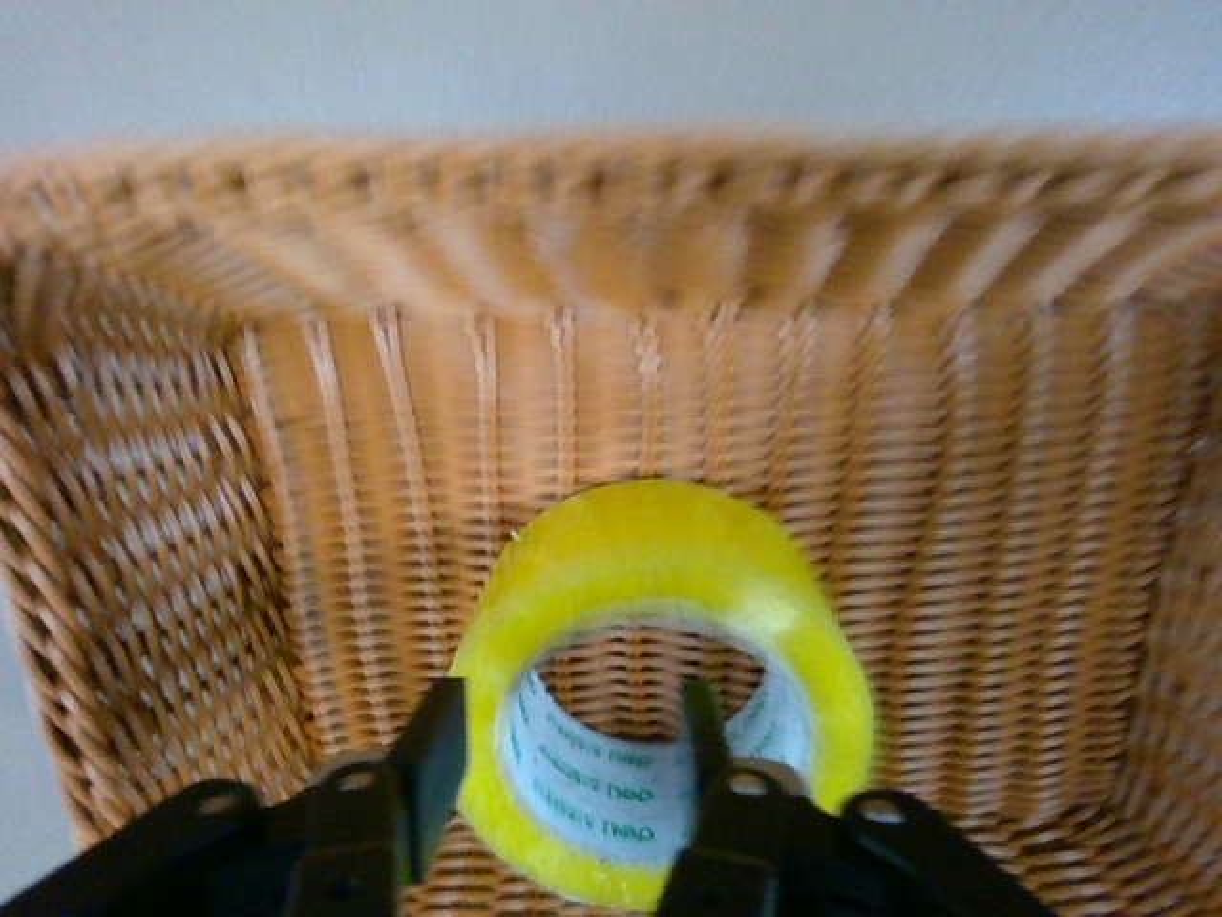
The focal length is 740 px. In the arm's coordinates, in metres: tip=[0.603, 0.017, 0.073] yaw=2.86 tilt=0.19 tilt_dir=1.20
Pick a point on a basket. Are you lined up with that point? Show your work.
Basket: at (308, 367)
Spot straight below the gripper: (587, 601)
Offset right in the picture: about -0.079 m
Offset up in the picture: about 0.075 m
Picture right, in the arm's axes = (cos(yaw), sin(yaw)) = (cos(2.86), sin(2.86)) = (-0.961, 0.278)
Picture up, in the arm's axes = (-sin(yaw), cos(yaw)) = (-0.278, -0.961)
Move = offset right * picture right + offset up * picture up = -0.079 * (-0.961, 0.278) + 0.075 * (-0.278, -0.961) = (0.055, -0.094) m
Goal = tip + move = (0.603, 0.017) + (0.055, -0.094) = (0.658, -0.077) m
Length of the move = sqrt(0.055^2 + (-0.094)^2) = 0.109 m
Lined up (within 0.02 m)? 0.109 >= 0.02, so no
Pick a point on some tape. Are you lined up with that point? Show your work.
Tape: at (583, 810)
Spot straight below the gripper: (587, 601)
Offset right in the picture: about -0.001 m
Offset up in the picture: about -0.048 m
Picture right, in the arm's axes = (cos(yaw), sin(yaw)) = (cos(2.86), sin(2.86)) = (-0.961, 0.278)
Picture up, in the arm's axes = (-sin(yaw), cos(yaw)) = (-0.278, -0.961)
Move = offset right * picture right + offset up * picture up = -0.001 * (-0.961, 0.278) + (-0.048) * (-0.278, -0.961) = (0.014, 0.046) m
Goal = tip + move = (0.603, 0.017) + (0.014, 0.046) = (0.617, 0.063) m
Length of the move = sqrt(0.014^2 + 0.046^2) = 0.048 m
Lined up (within 0.02 m)? 0.048 >= 0.02, so no
